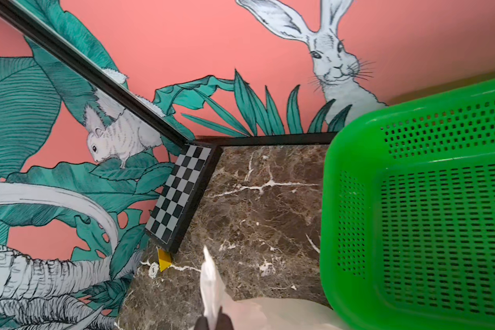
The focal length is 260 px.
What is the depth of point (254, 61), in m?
0.46
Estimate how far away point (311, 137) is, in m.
0.56
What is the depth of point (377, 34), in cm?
33.4
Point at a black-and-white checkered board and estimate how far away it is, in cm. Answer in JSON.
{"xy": [177, 204], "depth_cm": 69.4}
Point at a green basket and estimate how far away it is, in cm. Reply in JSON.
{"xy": [455, 243], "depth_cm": 32.6}
